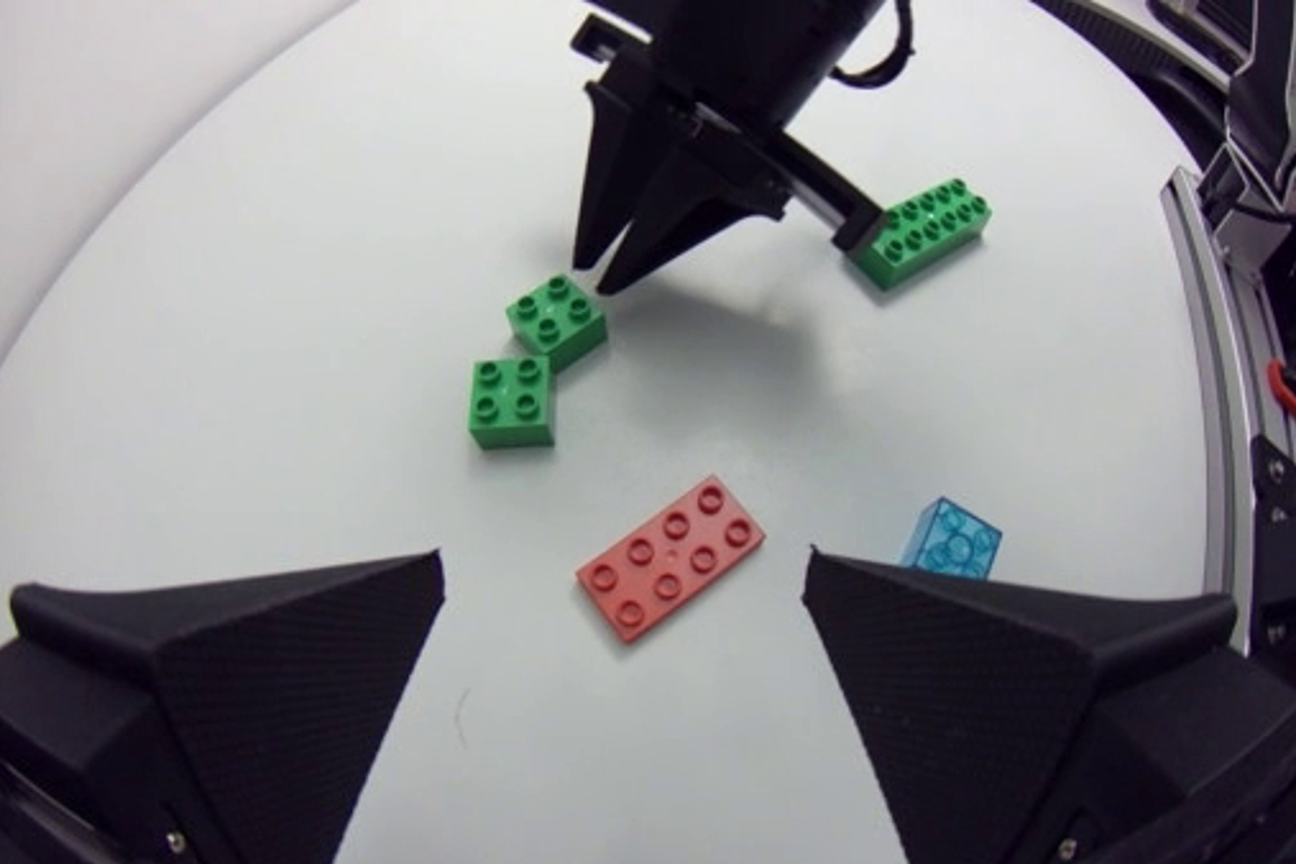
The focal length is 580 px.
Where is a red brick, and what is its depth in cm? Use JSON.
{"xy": [668, 555], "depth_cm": 20.0}
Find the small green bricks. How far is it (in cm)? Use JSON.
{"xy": [532, 371], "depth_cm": 22.4}
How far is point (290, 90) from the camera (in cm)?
41.3
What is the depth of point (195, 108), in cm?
42.5
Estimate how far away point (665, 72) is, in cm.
19.0
